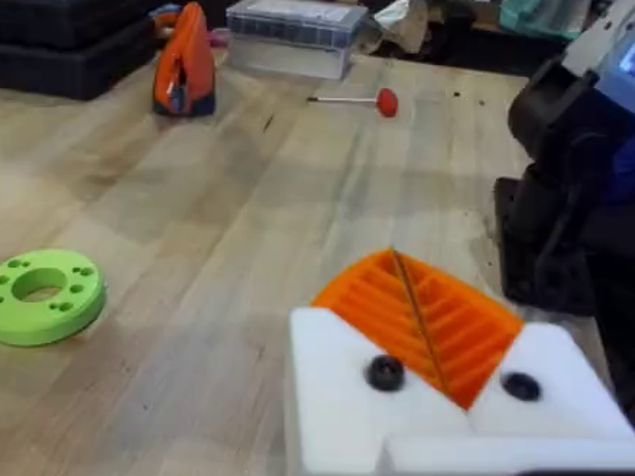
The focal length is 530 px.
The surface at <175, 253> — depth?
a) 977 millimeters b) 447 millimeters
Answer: b)
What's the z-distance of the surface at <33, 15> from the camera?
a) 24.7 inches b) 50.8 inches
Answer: a)
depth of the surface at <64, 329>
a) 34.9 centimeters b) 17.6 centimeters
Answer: a)
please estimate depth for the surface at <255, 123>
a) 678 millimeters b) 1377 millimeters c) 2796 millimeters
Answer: a)
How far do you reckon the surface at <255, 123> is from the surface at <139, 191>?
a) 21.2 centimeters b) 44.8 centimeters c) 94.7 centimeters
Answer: a)
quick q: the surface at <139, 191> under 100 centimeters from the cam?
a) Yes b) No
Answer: a)
